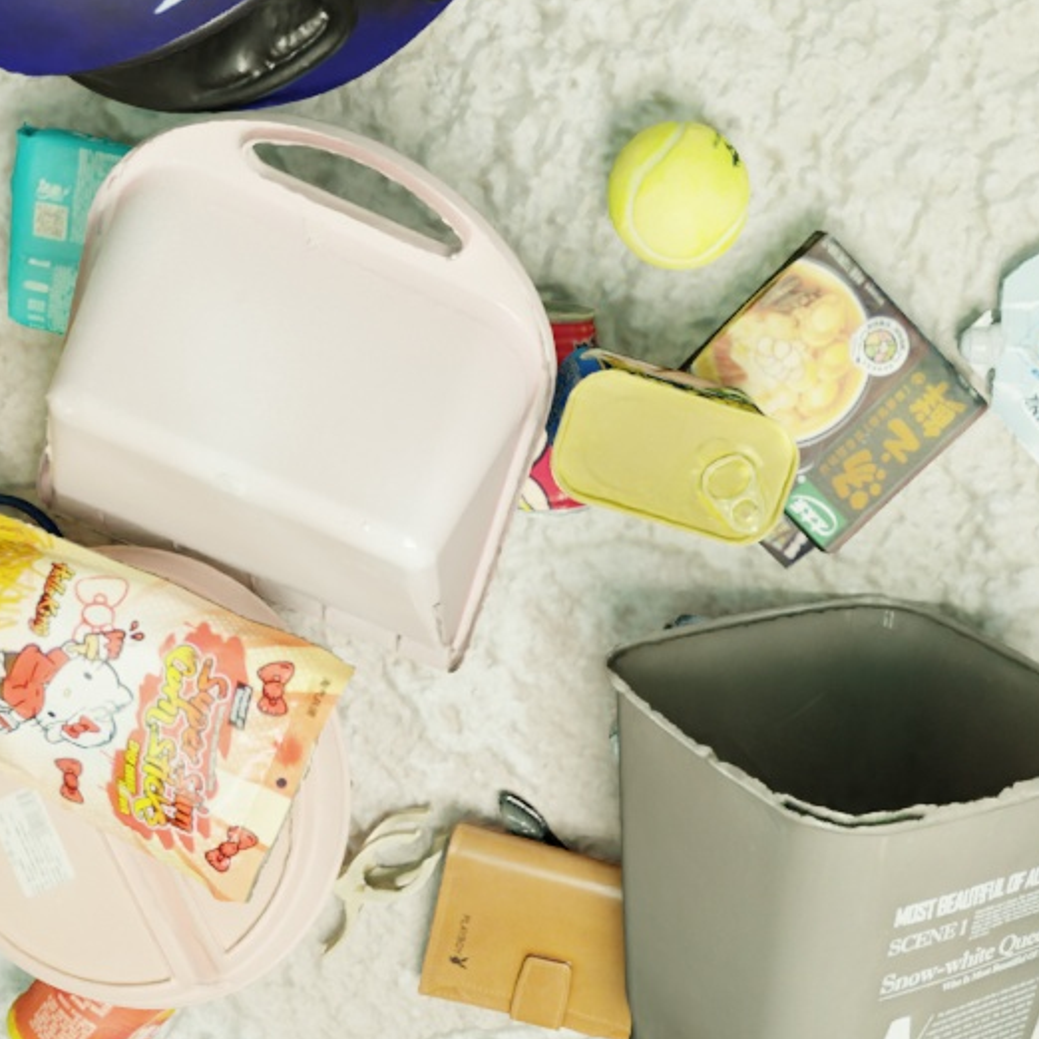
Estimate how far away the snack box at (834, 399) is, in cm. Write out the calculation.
Endpoints: (765, 549), (956, 367)
True size ≈ 12.5 cm
Size in pixels = √((956 - 765)² + (549 - 367)²) = 264 px
Focal length ≈ 1830 px
Distance = focal length × true size / size in pixels = 1830 × 12.5 / 264 = 86.6 cm
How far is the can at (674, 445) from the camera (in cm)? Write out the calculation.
Endpoints: (551, 408), (796, 474)
True size ≈ 11.0 cm
Size in pixels = √((796 - 551)² + (474 - 408)²) = 254 px
Distance = focal length × true size / size in pixels = 1830 × 11.0 / 254 = 79.3 cm
